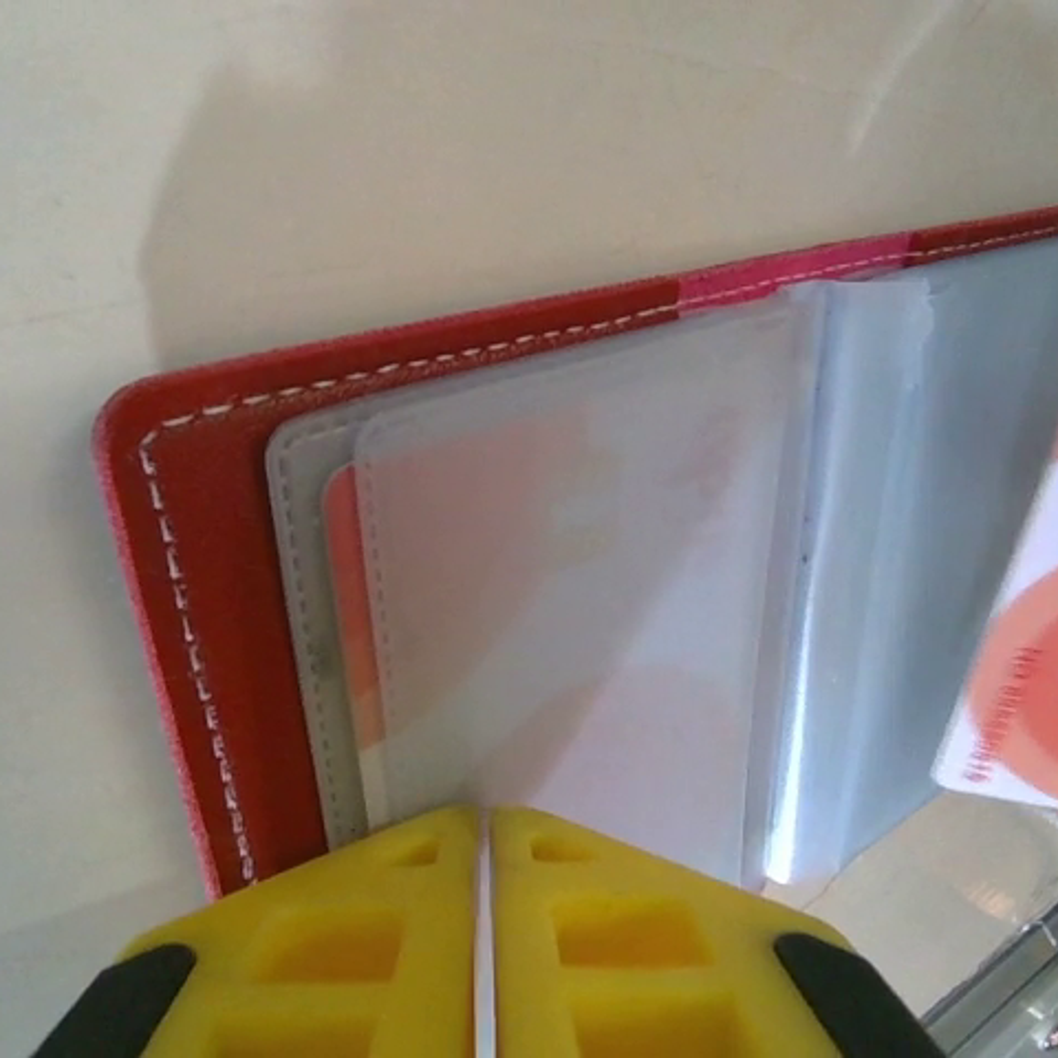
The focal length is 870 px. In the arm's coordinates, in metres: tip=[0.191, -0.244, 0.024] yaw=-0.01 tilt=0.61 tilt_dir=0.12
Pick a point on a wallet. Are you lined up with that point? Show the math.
Wallet: pixel (192, 640)
Spot straight below the gripper: (441, 806)
Offset right in the image ~ -0.026 m
Offset up in the image ~ 0.033 m
Image right, in the arm's axes = (cos(yaw), sin(yaw)) = (cos(-0.01), sin(-0.01)) = (1.000, -0.010)
Image up, in the arm's axes = (-sin(yaw), cos(yaw)) = (0.010, 1.000)
Move = offset right * image right + offset up * image up = -0.026 * (1.000, -0.010) + 0.033 * (0.010, 1.000) = (-0.026, 0.033) m
New position = tip + move = (0.191, -0.244) + (-0.026, 0.033) = (0.165, -0.211) m
Distance to move = sqrt((-0.026)**2 + 0.033**2) = 0.042 m
Lined up (within 0.02 m)? 0.042 >= 0.02, so no
